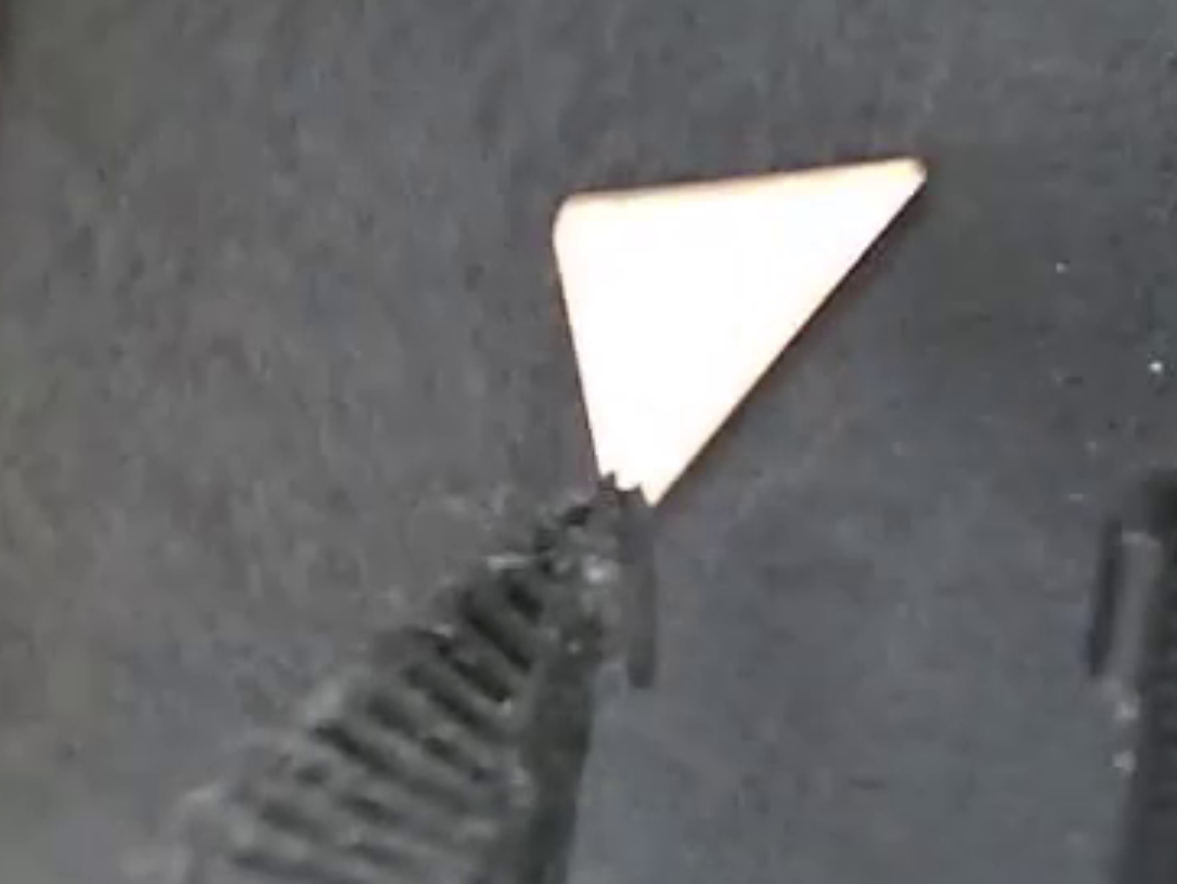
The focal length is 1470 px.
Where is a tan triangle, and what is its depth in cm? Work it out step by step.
Position in the image: (694, 284)
Edge pixels: (609, 192), (789, 341)
Apparent span = √((789 − 609)² + (341 − 192)²) = 234 px
Real span ≈ 2.2 cm
Depth = focal length × real span ÷ apparent span = 1470 × 2.2 ÷ 234 = 13.8 cm
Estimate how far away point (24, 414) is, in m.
0.150
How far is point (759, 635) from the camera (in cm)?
16.3
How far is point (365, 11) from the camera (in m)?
0.137
